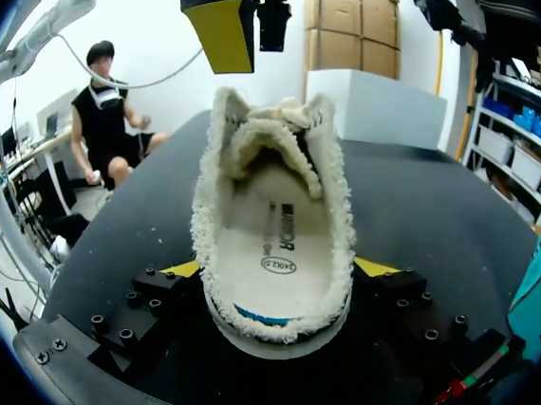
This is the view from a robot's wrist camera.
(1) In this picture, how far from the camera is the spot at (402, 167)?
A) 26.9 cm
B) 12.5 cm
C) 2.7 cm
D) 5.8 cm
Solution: A
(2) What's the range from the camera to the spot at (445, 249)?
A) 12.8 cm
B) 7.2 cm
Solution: A
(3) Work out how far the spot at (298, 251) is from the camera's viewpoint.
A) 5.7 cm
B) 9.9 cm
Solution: B
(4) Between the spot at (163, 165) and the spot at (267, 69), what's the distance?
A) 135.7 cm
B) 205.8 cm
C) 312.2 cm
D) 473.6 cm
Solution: A
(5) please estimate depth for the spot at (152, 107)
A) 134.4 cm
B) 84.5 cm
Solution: A
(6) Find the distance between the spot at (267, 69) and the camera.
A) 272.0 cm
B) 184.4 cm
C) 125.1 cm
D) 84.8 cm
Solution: C
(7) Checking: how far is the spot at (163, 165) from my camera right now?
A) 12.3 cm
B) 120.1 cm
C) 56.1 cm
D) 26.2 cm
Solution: D
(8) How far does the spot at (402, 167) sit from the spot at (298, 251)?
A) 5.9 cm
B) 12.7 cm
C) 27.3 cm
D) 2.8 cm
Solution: C
